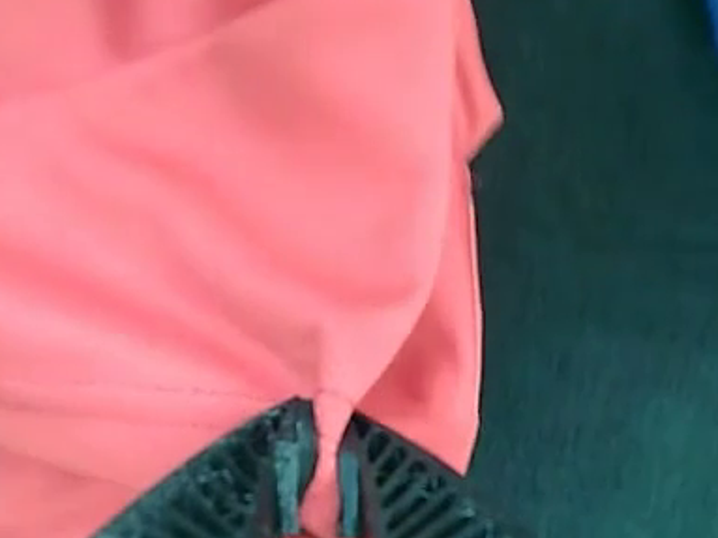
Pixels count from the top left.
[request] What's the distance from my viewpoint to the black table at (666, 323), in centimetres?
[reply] Roughly 21.5 centimetres
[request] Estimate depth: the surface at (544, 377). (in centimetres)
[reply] Roughly 22.0 centimetres
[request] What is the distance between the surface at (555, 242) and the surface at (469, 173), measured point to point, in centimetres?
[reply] Roughly 2.9 centimetres
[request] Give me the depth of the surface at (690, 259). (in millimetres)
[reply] Roughly 211 millimetres
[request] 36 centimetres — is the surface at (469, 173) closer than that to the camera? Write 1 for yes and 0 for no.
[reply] 1
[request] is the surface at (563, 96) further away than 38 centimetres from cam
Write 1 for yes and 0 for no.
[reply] 0
